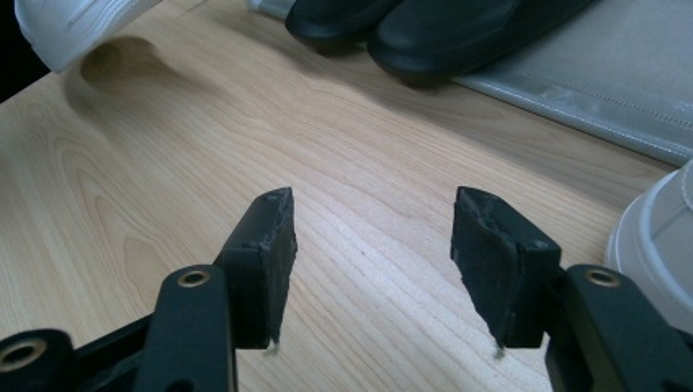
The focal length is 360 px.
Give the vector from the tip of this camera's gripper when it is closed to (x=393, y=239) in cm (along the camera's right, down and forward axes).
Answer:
(1.8, 1.8, 8.9)

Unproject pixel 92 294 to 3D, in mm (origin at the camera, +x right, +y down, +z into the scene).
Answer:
(-163, 64, 227)

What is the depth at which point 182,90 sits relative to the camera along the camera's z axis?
33.6 cm

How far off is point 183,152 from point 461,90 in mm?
219

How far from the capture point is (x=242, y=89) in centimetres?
31.5

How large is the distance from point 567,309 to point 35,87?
1.808 feet

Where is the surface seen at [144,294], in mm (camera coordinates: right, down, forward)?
(-124, 61, 218)

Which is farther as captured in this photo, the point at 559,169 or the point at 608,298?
the point at 559,169

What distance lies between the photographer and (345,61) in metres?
0.304

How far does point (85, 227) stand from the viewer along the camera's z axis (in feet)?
0.861

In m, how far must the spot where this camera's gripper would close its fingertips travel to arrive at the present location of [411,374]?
0.092

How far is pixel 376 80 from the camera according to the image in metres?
0.281

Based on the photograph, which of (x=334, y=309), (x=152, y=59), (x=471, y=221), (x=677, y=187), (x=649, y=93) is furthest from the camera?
(x=152, y=59)

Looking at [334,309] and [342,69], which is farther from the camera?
[342,69]

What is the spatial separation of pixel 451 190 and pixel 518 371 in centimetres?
9.9

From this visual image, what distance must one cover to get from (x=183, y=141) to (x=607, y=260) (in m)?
0.294

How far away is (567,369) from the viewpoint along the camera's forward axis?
0.215 feet

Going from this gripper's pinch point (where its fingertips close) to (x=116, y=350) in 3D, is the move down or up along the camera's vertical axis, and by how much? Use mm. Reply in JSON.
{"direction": "down", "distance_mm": 21}

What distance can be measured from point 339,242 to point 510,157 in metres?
0.115

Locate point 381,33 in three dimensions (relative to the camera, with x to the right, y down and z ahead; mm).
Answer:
(25, -115, 250)

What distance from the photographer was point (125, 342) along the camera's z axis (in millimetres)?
63

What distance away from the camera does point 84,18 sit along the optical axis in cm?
28.7

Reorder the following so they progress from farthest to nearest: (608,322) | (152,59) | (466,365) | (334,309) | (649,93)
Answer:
(152,59) → (649,93) → (334,309) → (466,365) → (608,322)

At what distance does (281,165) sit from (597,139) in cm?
19.9

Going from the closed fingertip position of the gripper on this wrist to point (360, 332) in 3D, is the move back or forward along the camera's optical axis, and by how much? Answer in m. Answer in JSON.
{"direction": "forward", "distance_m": 0.064}

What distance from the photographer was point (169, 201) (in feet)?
0.848

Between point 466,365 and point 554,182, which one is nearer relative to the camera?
point 466,365
